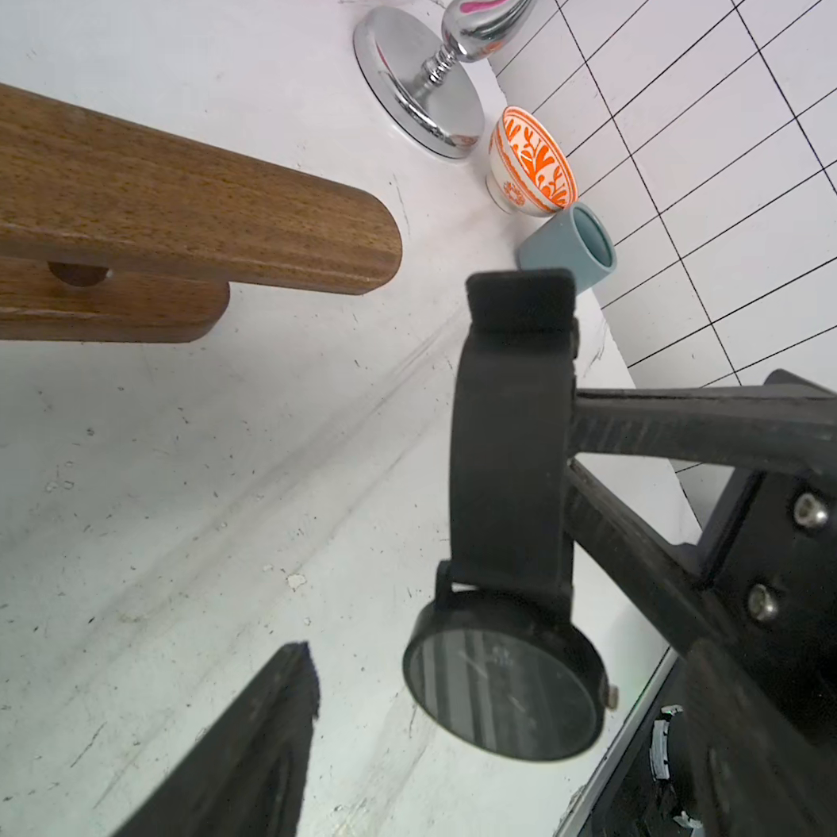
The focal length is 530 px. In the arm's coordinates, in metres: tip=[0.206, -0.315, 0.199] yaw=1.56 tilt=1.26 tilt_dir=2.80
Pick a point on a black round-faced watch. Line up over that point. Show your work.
Black round-faced watch: at (504, 677)
Where the gripper would land: (134, 734)
Offset right in the picture ≈ 0.015 m
Offset up in the picture ≈ 0.001 m
Picture right, in the arm's axes = (cos(yaw), sin(yaw)) = (cos(1.56), sin(1.56)) = (0.011, 1.000)
Picture up, in the arm's axes = (-sin(yaw), cos(yaw)) = (-1.000, 0.011)
Move = offset right · picture right + offset up · picture up = 0.015 · (0.011, 1.000) + 0.001 · (-1.000, 0.011) = (-0.001, 0.015) m
Goal = tip + move = (0.206, -0.315) + (-0.001, 0.015) = (0.205, -0.300) m
Distance to move = √((-0.001)² + 0.015²) = 0.015 m
Already lined up (within 0.02 m)? 0.015 < 0.02, so yes
